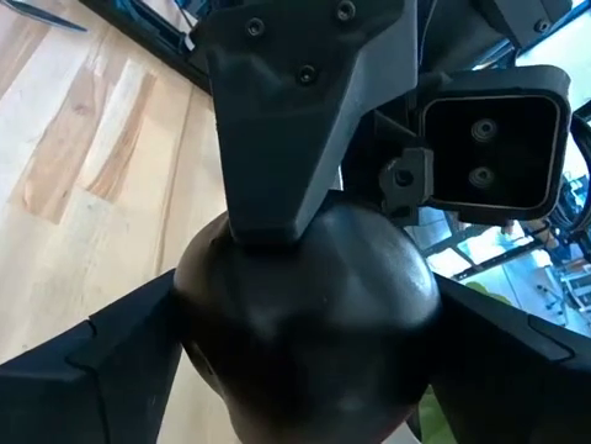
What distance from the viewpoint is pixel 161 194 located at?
0.444 metres

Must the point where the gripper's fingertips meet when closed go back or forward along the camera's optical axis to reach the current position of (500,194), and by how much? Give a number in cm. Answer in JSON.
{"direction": "forward", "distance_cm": 4.4}

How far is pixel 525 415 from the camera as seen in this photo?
6.7cm

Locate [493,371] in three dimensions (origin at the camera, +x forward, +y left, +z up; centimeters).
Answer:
(7.4, -3.5, -2.7)

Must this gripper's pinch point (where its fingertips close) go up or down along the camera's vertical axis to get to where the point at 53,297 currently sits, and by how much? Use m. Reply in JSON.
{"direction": "down", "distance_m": 0.042}

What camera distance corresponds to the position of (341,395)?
71 mm

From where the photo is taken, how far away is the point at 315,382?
7.0 centimetres

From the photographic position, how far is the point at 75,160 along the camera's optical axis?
1.244ft

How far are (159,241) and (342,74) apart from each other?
35.5 centimetres

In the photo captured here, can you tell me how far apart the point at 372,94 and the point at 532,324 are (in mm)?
63

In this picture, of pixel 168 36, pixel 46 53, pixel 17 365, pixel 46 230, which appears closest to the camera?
pixel 17 365

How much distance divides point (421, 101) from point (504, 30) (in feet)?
0.242

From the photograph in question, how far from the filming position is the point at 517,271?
13.305ft

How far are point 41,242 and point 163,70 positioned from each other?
0.337m

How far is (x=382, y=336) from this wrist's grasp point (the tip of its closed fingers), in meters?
0.039

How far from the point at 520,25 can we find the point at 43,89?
1.363 ft

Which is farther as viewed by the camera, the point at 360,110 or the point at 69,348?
the point at 360,110

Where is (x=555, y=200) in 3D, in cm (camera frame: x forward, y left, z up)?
(14.5, -9.0, 0.8)

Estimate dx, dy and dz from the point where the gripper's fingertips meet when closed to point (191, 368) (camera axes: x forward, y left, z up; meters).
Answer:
(0.256, 0.099, -0.117)

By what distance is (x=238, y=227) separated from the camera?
7.0cm

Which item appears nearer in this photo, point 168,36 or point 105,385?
point 105,385

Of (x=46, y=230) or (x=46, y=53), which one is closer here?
(x=46, y=230)

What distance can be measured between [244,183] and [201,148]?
48.5 cm

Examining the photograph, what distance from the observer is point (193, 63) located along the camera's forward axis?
585mm

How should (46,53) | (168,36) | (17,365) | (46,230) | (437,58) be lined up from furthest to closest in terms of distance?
(168,36), (46,53), (46,230), (437,58), (17,365)

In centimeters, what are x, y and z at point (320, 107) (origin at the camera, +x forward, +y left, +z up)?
(8.8, -0.5, 2.5)

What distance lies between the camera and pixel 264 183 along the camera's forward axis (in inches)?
2.99
